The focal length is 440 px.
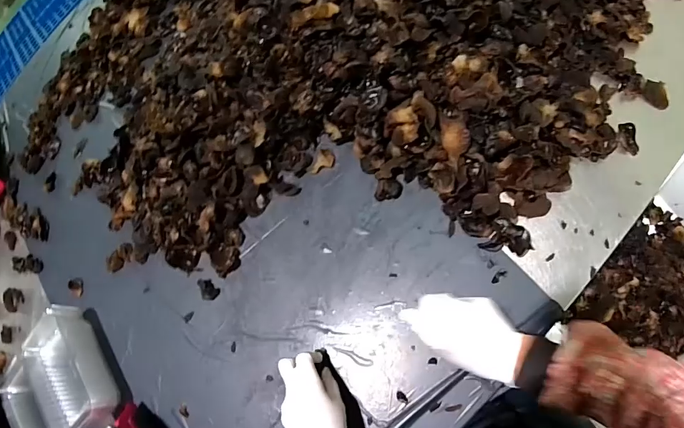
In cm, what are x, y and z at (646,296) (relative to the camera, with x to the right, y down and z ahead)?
(67.4, 17.0, 79.3)

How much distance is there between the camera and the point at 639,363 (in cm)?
32.5

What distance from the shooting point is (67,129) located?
74.3cm

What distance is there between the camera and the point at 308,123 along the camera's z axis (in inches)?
22.89

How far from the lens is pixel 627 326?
0.785 meters

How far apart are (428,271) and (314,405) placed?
0.211 m

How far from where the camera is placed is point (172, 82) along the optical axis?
0.556m

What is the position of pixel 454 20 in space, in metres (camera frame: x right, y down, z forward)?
(0.141, -0.274, 0.554)

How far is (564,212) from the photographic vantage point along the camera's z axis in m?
0.511

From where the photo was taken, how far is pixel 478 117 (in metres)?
0.512

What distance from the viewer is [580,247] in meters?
0.495

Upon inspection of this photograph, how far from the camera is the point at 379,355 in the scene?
494 millimetres

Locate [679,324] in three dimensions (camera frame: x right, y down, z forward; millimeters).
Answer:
(746, 230, 742)

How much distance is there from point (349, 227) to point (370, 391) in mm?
208
